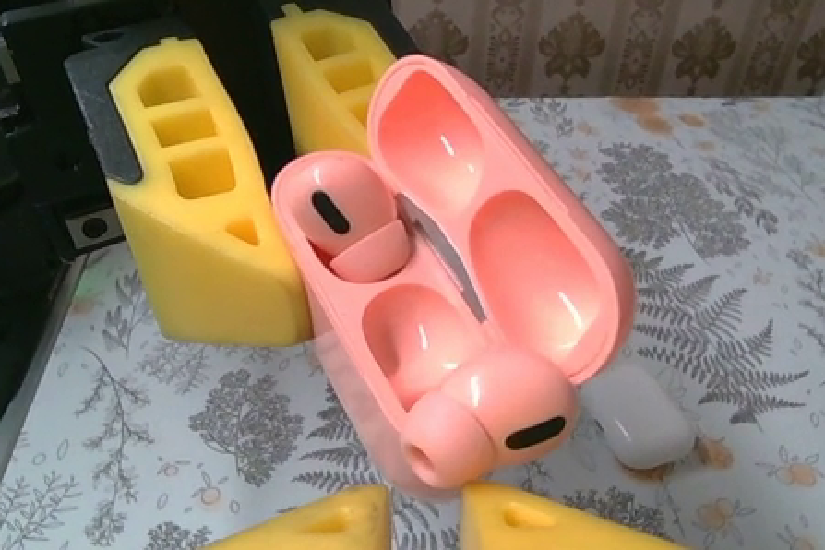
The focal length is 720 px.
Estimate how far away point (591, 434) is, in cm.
38.3
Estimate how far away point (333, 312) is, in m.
0.108
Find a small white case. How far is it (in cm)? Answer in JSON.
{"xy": [637, 419], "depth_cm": 36.9}
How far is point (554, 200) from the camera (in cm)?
9.6
